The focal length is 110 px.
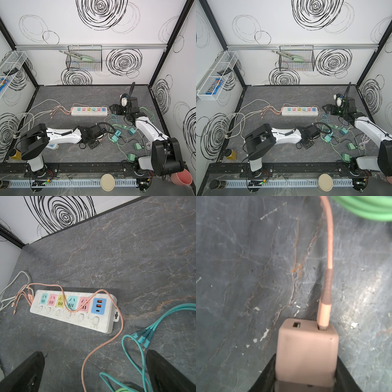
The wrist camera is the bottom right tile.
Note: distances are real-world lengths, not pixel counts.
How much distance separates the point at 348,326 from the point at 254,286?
0.09 m

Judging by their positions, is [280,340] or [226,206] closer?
[280,340]

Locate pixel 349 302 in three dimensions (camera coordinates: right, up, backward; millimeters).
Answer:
(46, -6, -85)

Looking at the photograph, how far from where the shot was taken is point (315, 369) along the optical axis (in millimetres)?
68

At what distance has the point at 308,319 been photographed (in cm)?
9.2

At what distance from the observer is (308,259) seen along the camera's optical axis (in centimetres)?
8.7

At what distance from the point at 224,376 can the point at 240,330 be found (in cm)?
4.9

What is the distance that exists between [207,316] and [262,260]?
0.232ft

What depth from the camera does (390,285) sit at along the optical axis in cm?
7.8

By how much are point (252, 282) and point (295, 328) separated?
0.05 meters

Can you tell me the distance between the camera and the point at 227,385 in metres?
0.12

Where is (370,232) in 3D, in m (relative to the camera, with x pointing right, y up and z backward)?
(0.057, 0.043, -0.076)

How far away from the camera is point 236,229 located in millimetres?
94

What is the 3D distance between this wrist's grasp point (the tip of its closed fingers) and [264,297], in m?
0.06

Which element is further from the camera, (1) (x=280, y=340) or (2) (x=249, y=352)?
(2) (x=249, y=352)

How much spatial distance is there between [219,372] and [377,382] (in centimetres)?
14.9

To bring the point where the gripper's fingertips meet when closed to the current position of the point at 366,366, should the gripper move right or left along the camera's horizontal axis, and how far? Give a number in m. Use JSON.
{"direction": "right", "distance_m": 0.054}

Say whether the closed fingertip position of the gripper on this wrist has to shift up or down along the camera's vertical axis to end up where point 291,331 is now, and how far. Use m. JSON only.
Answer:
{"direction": "up", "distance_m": 0.030}

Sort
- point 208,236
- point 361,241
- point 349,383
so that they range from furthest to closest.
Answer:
point 208,236 > point 361,241 > point 349,383

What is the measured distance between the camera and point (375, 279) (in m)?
0.08

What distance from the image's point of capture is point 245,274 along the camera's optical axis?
9.7 centimetres

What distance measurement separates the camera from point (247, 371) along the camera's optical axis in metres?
0.11

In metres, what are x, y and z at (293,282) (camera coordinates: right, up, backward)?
(0.000, 0.009, -0.091)

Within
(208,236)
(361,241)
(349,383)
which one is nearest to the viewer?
(349,383)

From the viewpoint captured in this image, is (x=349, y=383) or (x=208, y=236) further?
(x=208, y=236)

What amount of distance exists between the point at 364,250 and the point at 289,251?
58mm

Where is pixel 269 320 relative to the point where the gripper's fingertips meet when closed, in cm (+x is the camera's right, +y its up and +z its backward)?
(-3.0, 3.1, -0.6)
